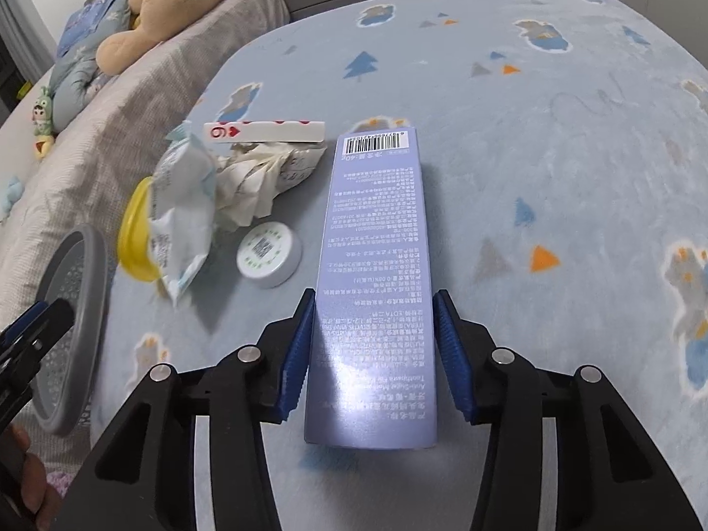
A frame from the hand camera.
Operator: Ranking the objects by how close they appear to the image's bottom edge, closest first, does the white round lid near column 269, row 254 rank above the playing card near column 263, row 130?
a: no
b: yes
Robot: b
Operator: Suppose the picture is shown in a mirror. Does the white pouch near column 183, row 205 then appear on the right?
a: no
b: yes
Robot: b
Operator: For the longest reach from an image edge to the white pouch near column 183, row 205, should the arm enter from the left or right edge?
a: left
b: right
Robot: b
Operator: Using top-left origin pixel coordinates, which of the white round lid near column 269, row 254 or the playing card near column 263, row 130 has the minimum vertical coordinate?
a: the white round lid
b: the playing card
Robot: b
